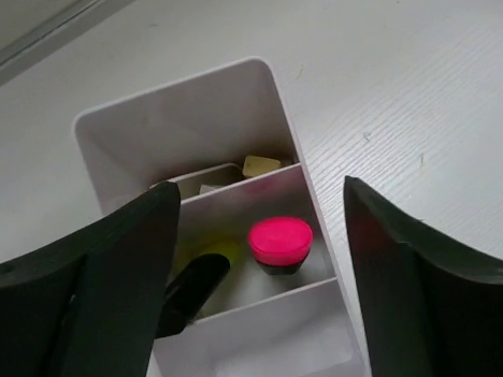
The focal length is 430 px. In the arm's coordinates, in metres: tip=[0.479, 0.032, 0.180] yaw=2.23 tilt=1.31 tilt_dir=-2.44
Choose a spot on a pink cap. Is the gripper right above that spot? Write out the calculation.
Pink cap: pixel (279, 249)
Going straight down, the gripper lands at: (303, 255)
Offset right in the image ≈ 0.000 m
Offset up in the image ≈ -0.014 m
Image right, in the arm's axes = (cos(yaw), sin(yaw)) = (cos(2.23), sin(2.23)) = (-0.612, 0.790)
Image up, in the arm's axes = (-sin(yaw), cos(yaw)) = (-0.790, -0.612)
Move = offset right · image right + offset up · image up = 0.000 · (-0.612, 0.790) + (-0.014) · (-0.790, -0.612) = (0.011, 0.009) m
Goal = tip + move = (0.479, 0.032) + (0.011, 0.009) = (0.490, 0.041) m
Distance to move = √(0.011² + 0.009²) = 0.014 m
Lined up (within 0.02 m)? 0.014 < 0.02, so yes
